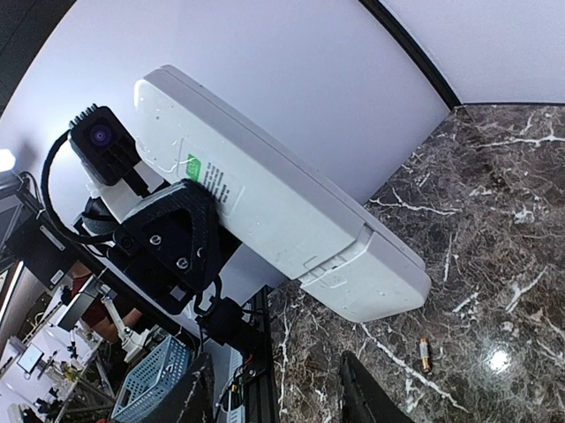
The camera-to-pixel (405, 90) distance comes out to 69.1 centimeters.
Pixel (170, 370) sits 70.9 centimeters from the camera.
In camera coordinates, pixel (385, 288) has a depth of 10.7 centimeters.
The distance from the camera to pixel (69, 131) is 16.4 centimeters.
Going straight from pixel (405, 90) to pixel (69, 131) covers 75.8 centimeters.
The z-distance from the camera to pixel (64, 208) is 69.3 centimeters.
